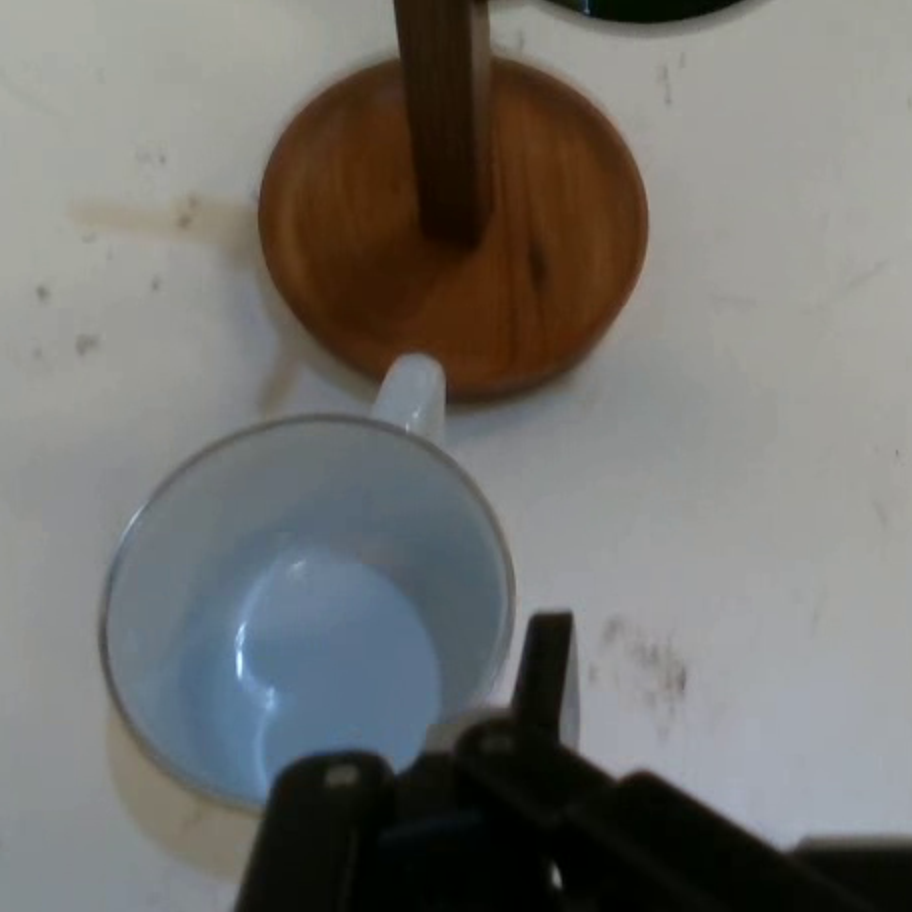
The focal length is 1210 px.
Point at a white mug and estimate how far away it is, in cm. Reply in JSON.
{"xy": [307, 617], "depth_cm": 41.1}
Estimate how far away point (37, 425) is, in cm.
44.0
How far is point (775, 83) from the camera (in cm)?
52.4
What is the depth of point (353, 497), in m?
0.38
